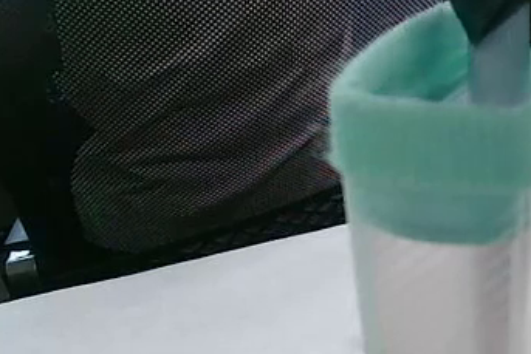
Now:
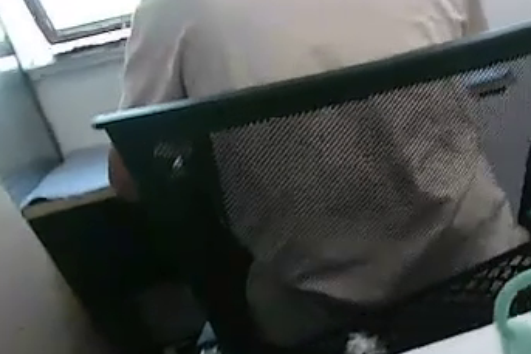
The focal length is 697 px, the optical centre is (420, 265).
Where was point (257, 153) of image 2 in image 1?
[109, 26]
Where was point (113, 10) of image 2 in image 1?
out of view
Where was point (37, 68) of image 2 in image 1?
out of view
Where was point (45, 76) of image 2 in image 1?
out of view
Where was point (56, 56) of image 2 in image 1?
out of view
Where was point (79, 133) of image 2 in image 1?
out of view
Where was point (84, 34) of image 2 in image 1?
out of view
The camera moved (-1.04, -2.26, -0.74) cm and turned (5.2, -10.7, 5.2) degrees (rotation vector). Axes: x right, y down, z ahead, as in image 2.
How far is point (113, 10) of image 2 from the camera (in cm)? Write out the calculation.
Match in image 1: out of view, so can't triangulate
Estimated depth ≈ 193.5 cm
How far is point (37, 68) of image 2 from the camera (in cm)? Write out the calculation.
Match in image 1: out of view, so can't triangulate
Estimated depth ≈ 190.6 cm
